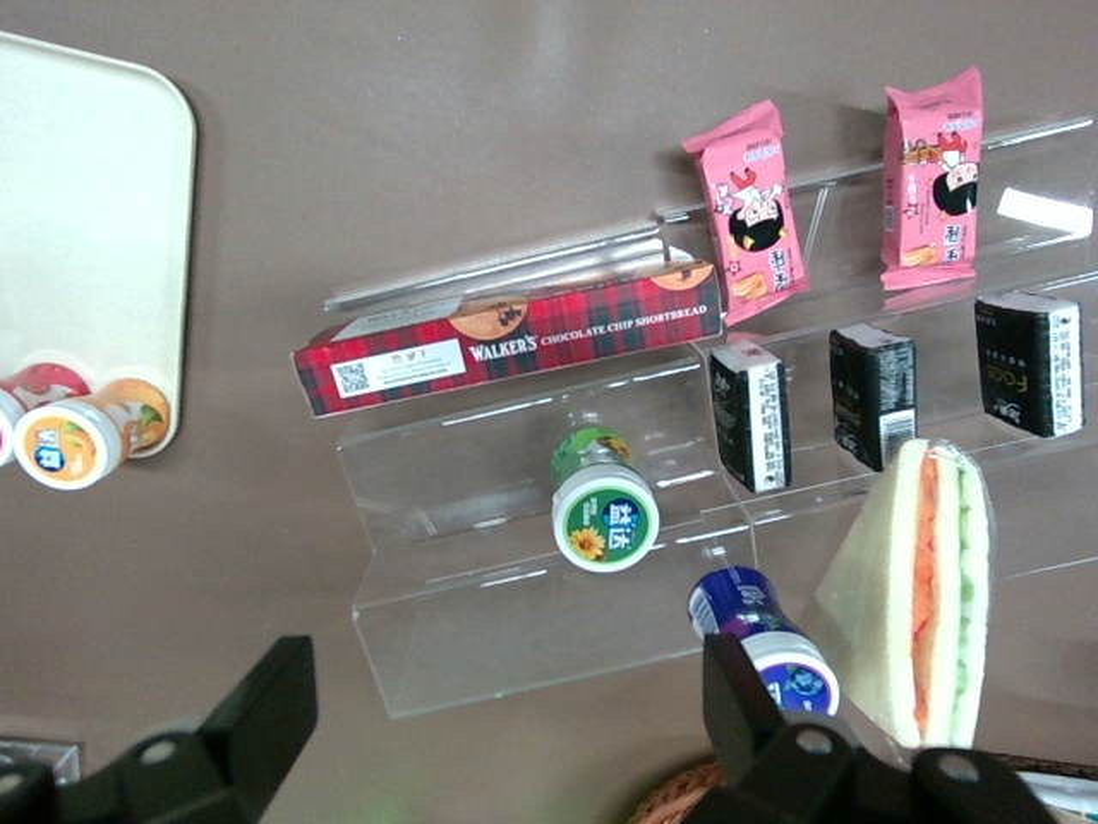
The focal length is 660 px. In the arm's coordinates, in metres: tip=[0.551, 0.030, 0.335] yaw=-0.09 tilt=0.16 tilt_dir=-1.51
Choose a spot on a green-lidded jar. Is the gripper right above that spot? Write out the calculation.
Green-lidded jar: pixel (606, 512)
Going straight down, the gripper lands at: (532, 355)
Gap right in the picture ≈ 0.038 m
Gap up in the picture ≈ -0.049 m
Picture right, in the arm's axes = (cos(yaw), sin(yaw)) = (cos(-0.09), sin(-0.09)) = (0.996, -0.090)
Picture up, in the arm's axes = (-sin(yaw), cos(yaw)) = (0.090, 0.996)
Move = gap right * picture right + gap up * picture up = 0.038 * (0.996, -0.090) + (-0.049) * (0.090, 0.996) = (0.033, -0.052) m
New position = tip + move = (0.551, 0.030) + (0.033, -0.052) = (0.584, -0.022) m
Length of the move = sqrt(0.033^2 + (-0.052)^2) = 0.062 m
Lined up (within 0.02 m)? 0.062 >= 0.02, so no
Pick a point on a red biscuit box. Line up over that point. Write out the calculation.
Red biscuit box: pixel (513, 340)
Going straight down, the gripper lands at: (532, 355)
Gap right in the picture ≈ -0.008 m
Gap up in the picture ≈ 0.030 m
Picture right, in the arm's axes = (cos(yaw), sin(yaw)) = (cos(-0.09), sin(-0.09)) = (0.996, -0.090)
Picture up, in the arm's axes = (-sin(yaw), cos(yaw)) = (0.090, 0.996)
Move = gap right * picture right + gap up * picture up = -0.008 * (0.996, -0.090) + 0.030 * (0.090, 0.996) = (-0.005, 0.031) m
New position = tip + move = (0.551, 0.030) + (-0.005, 0.031) = (0.546, 0.061) m
Length of the move = sqrt((-0.005)^2 + 0.031^2) = 0.031 m
Lined up before the move (within 0.02 m)? 0.031 >= 0.02, so no
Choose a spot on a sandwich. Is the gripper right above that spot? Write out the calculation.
Sandwich: pixel (927, 591)
Going straight down, the gripper lands at: (532, 355)
Gap right in the picture ≈ 0.187 m
Gap up in the picture ≈ -0.080 m
Picture right, in the arm's axes = (cos(yaw), sin(yaw)) = (cos(-0.09), sin(-0.09)) = (0.996, -0.090)
Picture up, in the arm's axes = (-sin(yaw), cos(yaw)) = (0.090, 0.996)
Move = gap right * picture right + gap up * picture up = 0.187 * (0.996, -0.090) + (-0.080) * (0.090, 0.996) = (0.179, -0.097) m
New position = tip + move = (0.551, 0.030) + (0.179, -0.097) = (0.730, -0.067) m
Length of the move = sqrt(0.179^2 + (-0.097)^2) = 0.204 m
Lined up (within 0.02 m)? 0.204 >= 0.02, so no
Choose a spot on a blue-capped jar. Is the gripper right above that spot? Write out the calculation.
Blue-capped jar: pixel (762, 636)
Going straight down, the gripper lands at: (532, 355)
Gap right in the picture ≈ 0.107 m
Gap up in the picture ≈ -0.095 m
Picture right, in the arm's axes = (cos(yaw), sin(yaw)) = (cos(-0.09), sin(-0.09)) = (0.996, -0.090)
Picture up, in the arm's axes = (-sin(yaw), cos(yaw)) = (0.090, 0.996)
Move = gap right * picture right + gap up * picture up = 0.107 * (0.996, -0.090) + (-0.095) * (0.090, 0.996) = (0.098, -0.104) m
New position = tip + move = (0.551, 0.030) + (0.098, -0.104) = (0.649, -0.074) m
Length of the move = sqrt(0.098^2 + (-0.104)^2) = 0.143 m
Lined up (within 0.02 m)? 0.143 >= 0.02, so no
